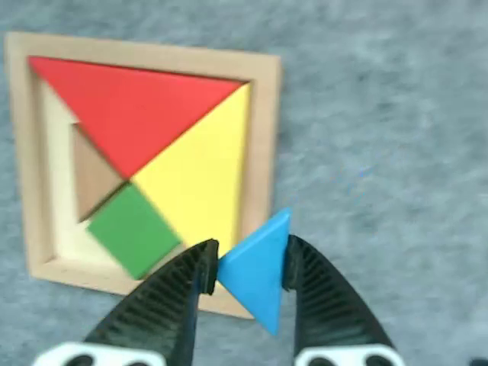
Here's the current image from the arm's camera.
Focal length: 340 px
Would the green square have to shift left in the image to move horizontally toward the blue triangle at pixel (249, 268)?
no

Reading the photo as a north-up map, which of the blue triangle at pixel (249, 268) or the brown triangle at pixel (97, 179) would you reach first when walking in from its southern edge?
the blue triangle

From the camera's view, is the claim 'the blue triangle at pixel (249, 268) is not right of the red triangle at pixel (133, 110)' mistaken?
yes

